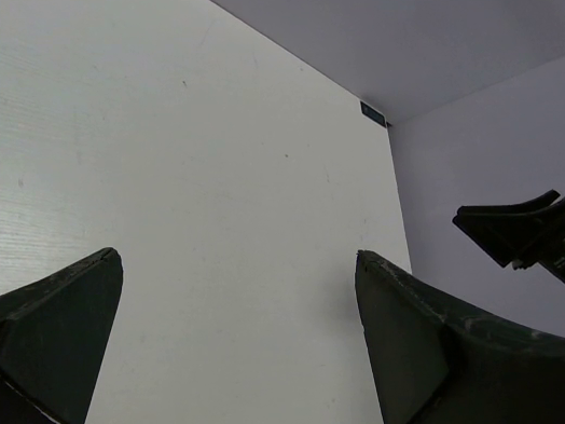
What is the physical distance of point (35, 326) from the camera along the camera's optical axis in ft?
0.29

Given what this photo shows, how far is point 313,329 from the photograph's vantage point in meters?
0.63

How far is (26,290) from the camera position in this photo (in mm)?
99

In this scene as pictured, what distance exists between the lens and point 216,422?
46.3 centimetres

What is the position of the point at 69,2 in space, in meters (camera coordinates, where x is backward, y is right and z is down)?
(-0.451, -0.237, -0.233)

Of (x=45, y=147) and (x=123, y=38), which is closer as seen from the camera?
(x=45, y=147)

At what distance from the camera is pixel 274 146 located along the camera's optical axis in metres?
0.67

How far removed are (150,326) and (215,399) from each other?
0.12 meters

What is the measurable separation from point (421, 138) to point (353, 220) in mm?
360

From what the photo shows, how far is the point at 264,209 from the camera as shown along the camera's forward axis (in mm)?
615

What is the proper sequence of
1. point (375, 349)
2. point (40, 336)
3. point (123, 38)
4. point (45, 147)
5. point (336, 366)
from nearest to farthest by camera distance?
point (40, 336) < point (375, 349) < point (45, 147) < point (123, 38) < point (336, 366)

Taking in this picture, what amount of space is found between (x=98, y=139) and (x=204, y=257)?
0.18m

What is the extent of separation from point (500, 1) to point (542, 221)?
411 millimetres

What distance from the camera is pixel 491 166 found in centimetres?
91.4

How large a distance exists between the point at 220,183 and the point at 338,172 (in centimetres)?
30.2

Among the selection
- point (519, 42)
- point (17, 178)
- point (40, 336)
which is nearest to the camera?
point (40, 336)

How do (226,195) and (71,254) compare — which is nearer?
(71,254)

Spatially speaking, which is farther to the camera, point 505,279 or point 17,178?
point 505,279

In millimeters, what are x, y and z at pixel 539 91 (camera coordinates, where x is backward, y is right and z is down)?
(-879, 514, -242)

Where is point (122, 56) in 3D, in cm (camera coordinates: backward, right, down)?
(-48.8, -19.0, -18.4)

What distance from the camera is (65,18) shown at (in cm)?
44.3

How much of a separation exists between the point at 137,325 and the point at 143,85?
282 mm

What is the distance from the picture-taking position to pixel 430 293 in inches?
4.08
